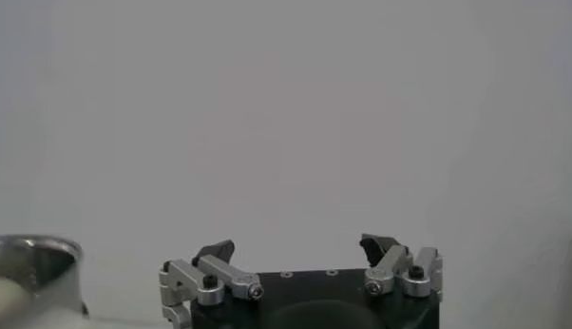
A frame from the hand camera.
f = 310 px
Compare the depth of pixel (93,169) and pixel (473,197). Which is farther? Tell me briefly. That would be pixel (93,169).
From the camera, how far is pixel (470,180)? Tell me briefly. Somewhere near 45.7 cm.
Can you tell how far pixel (200,4) is from the camera? Tell me briefly. Its depth is about 49.0 cm.
